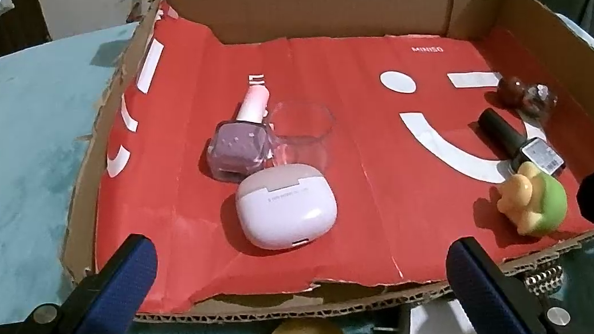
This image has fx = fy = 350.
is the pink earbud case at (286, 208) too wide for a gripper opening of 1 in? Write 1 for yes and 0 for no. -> 1
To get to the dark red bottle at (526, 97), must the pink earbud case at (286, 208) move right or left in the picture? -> right
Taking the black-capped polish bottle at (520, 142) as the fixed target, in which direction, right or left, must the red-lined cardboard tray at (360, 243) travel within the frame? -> right
